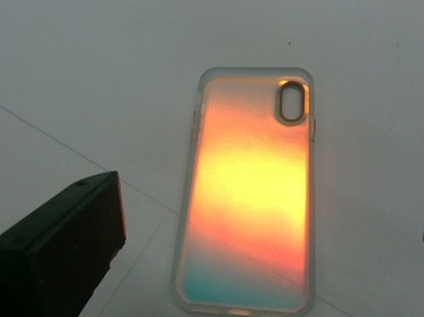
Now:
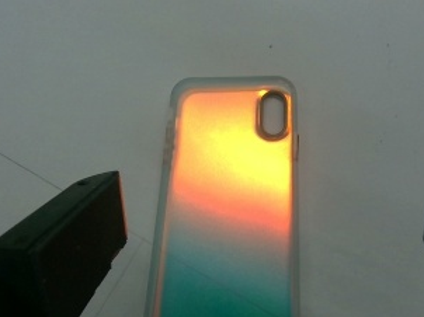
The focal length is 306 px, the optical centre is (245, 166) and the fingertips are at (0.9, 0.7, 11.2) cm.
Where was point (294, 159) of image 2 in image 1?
[311, 140]
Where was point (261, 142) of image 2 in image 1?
[281, 126]
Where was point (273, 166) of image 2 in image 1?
[291, 147]
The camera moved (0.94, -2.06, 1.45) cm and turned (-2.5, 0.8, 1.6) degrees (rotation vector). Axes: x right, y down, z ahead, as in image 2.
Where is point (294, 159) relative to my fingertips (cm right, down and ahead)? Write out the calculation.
In image 1: (311, 140)
Lens distortion: small
Corrected for the turn = (311, 140) rotated by (2.5, -0.8, -1.6) degrees = (306, 125)
Shift in y = 125 - 159 = -34 px
Pixels from centre = 125 - 166 = -41 px
Depth = (focal length · move down - pixels from centre · move ahead) / shift = (306 · (-2.06) - (-41) · 1.45) / (-34) = (-630.36 - (-59.45)) / (-34) = -570.91 / (-34) = 16.8 cm
Right of the camera = (x - centre x) · depth / focal length = (294 - 245) · 16.8 / 306 = 2.7 cm
Down from the camera = (y - centre y) · depth / focal length = (159 - 166) · 16.8 / 306 = -0.4 cm
From the fingertips = (right, down, depth) - fingertips = (2.7, -0.4, 16.8) - (0.9, 0.7, 11.2) = (1.8, -1.1, 5.6) cm
Is that point where the fingertips would close? no
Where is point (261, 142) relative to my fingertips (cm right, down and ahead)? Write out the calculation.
In image 1: (281, 126)
Lens distortion: small
Corrected for the turn = (281, 126) rotated by (2.5, -0.8, -1.6) degrees = (276, 111)
Shift in y = 111 - 142 = -31 px
Pixels from centre = 111 - 166 = -55 px
Depth = (focal length · move down - pixels from centre · move ahead) / shift = (306 · (-2.06) - (-55) · 1.45) / (-31) = (-630.36 - (-79.75)) / (-31) = -550.61 / (-31) = 17.8 cm
Right of the camera = (x - centre x) · depth / focal length = (261 - 245) · 17.8 / 306 = 0.9 cm
Down from the camera = (y - centre y) · depth / focal length = (142 - 166) · 17.8 / 306 = -1.4 cm
From the fingertips = (right, down, depth) - fingertips = (0.9, -1.4, 17.8) - (0.9, 0.7, 11.2) = (0.0, -2.1, 6.6) cm
Is that point where the fingertips would close? no
